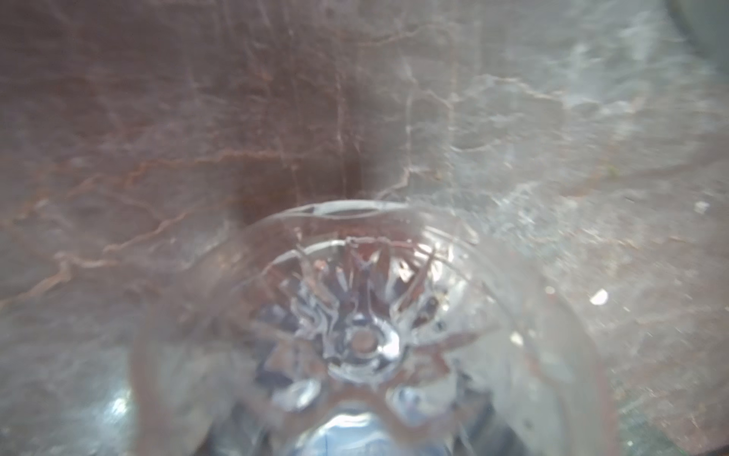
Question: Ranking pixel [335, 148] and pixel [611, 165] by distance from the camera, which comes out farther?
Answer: Pixel [611, 165].

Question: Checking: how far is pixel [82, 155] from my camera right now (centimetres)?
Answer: About 6.6 cm.

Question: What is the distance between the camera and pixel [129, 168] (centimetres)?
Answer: About 6.9 cm.

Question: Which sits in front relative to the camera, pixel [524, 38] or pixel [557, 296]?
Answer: Pixel [524, 38].

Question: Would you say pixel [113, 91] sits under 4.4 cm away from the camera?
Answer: No.

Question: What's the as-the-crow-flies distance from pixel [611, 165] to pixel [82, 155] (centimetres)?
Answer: About 17.6 cm.

